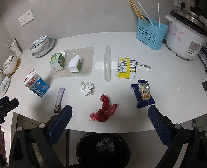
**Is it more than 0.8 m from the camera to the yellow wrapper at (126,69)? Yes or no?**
No

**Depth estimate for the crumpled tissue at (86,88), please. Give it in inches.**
About 13 in

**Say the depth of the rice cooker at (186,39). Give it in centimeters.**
About 25 cm

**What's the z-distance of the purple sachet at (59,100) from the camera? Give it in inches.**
About 13 in

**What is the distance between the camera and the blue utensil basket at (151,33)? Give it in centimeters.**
About 36 cm

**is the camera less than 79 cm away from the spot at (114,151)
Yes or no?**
Yes

